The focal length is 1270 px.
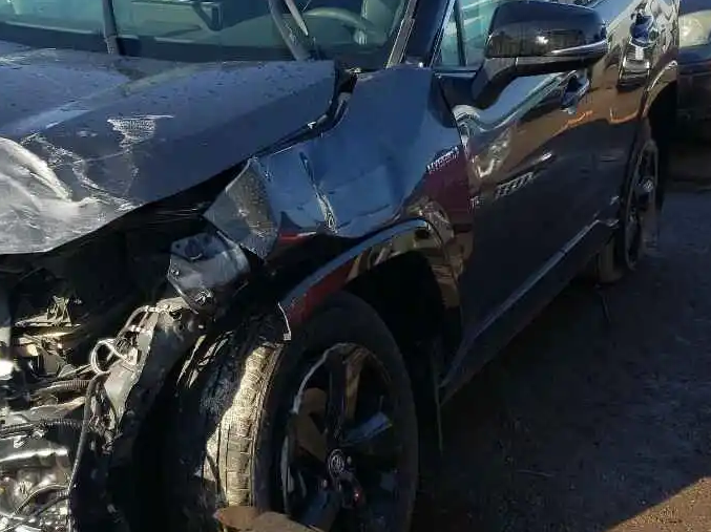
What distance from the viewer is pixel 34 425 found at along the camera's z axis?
243 cm

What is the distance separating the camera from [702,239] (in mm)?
7399

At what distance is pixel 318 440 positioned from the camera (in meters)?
3.05

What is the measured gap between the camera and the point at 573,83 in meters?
4.61

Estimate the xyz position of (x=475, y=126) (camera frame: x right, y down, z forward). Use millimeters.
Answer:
(337, -399, 3719)

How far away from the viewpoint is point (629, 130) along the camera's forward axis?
5.69 meters

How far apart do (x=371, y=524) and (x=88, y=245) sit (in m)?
1.20

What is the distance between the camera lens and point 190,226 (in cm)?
269

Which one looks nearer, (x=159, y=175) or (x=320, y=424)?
(x=159, y=175)

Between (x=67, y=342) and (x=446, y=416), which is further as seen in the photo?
(x=446, y=416)

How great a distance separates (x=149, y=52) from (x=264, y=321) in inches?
43.7

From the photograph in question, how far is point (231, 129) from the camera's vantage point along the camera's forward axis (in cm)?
276

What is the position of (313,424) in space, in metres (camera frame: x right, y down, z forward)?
(-0.10, 0.38, 3.03)

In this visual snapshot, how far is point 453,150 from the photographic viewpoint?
3561 mm

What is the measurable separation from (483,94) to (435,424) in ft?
3.14

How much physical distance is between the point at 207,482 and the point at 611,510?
6.19 feet

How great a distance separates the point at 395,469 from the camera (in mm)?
3416

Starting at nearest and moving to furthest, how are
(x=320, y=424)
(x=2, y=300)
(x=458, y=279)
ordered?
(x=2, y=300) < (x=320, y=424) < (x=458, y=279)

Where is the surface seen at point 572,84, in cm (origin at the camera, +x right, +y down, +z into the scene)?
(75, -64, 460)

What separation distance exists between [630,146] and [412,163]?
272 cm

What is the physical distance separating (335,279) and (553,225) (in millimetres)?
1916

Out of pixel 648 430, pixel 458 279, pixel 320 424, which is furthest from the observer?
pixel 648 430

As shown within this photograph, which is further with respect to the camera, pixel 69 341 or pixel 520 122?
pixel 520 122
